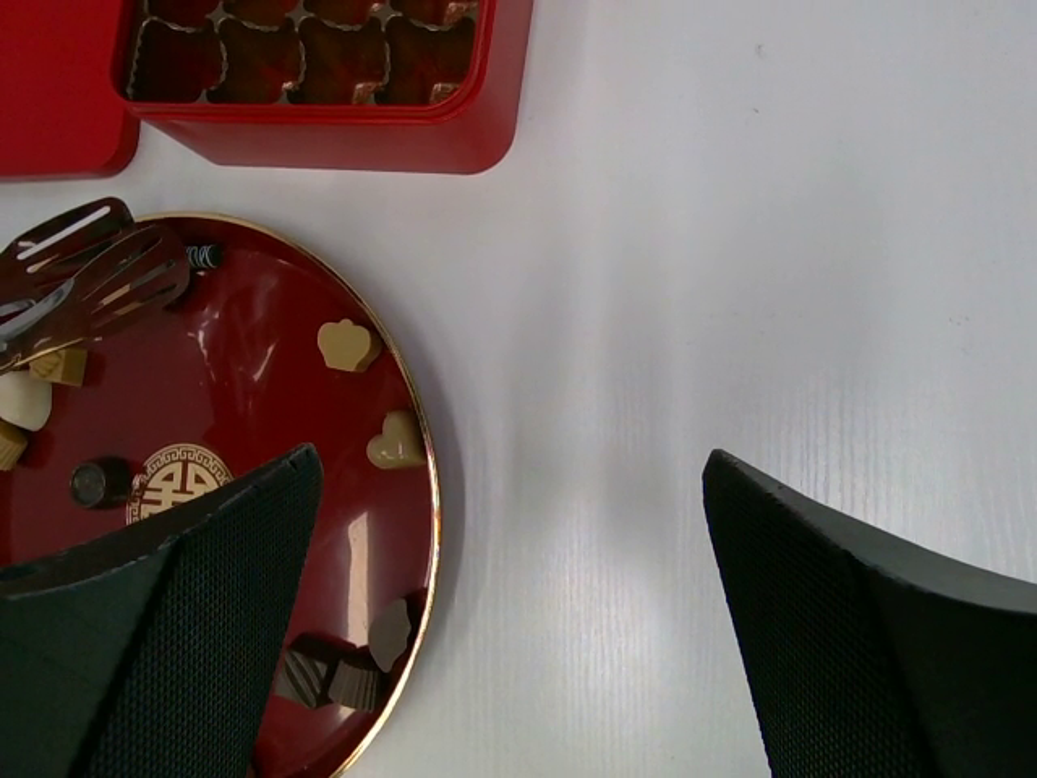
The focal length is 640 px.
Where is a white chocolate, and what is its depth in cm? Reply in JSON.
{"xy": [23, 393], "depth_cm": 34.2}
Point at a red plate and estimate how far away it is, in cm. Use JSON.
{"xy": [224, 373], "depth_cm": 32.9}
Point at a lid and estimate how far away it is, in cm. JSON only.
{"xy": [67, 125], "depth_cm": 36.6}
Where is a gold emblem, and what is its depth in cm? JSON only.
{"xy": [182, 470], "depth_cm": 32.9}
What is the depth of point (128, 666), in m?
0.077
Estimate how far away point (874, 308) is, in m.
0.263
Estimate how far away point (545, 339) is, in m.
0.294
